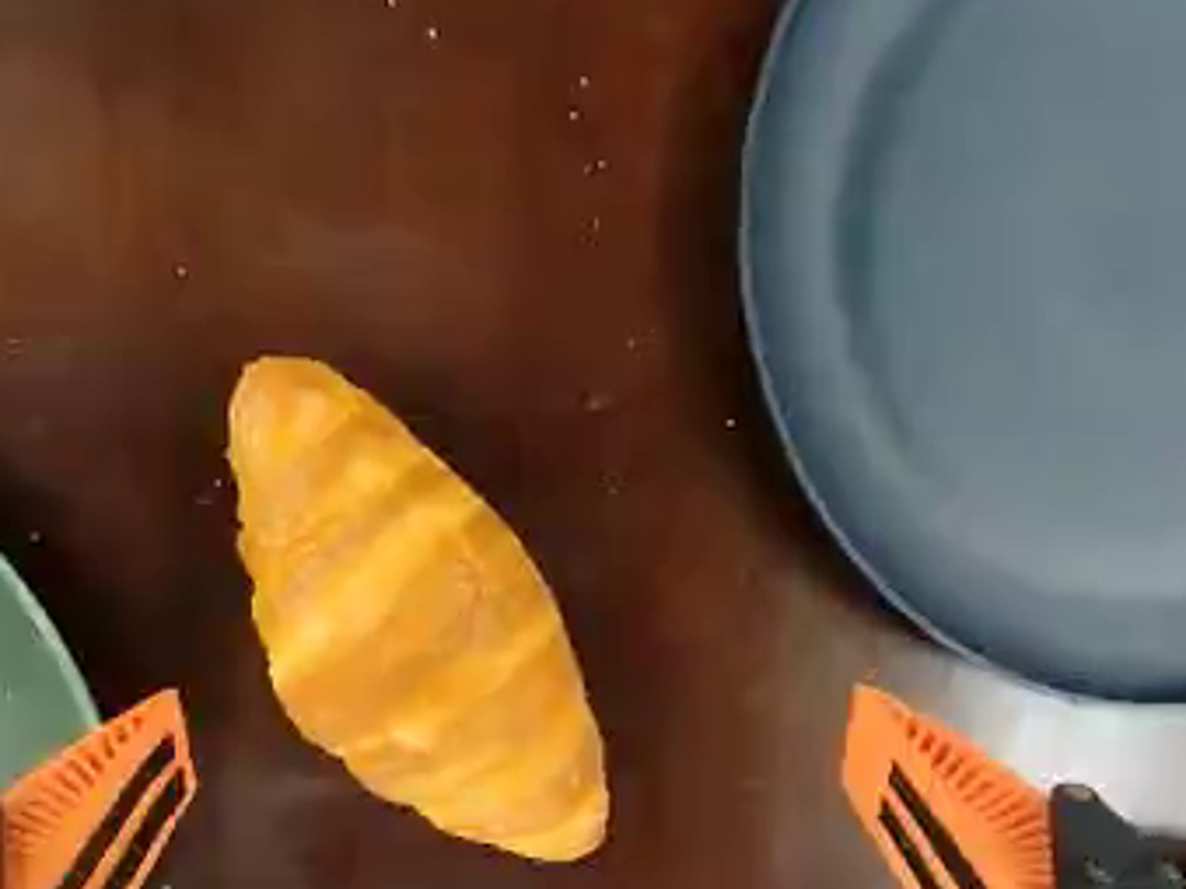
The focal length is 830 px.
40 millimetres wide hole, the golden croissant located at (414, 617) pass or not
Nope
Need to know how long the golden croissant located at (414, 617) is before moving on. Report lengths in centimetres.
Approx. 12.1 centimetres
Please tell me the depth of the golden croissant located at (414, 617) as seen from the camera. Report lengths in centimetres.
Approx. 18.1 centimetres
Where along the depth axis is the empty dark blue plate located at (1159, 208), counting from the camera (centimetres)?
Approx. 23.1 centimetres
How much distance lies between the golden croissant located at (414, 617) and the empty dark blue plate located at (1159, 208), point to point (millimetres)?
Approx. 236 millimetres
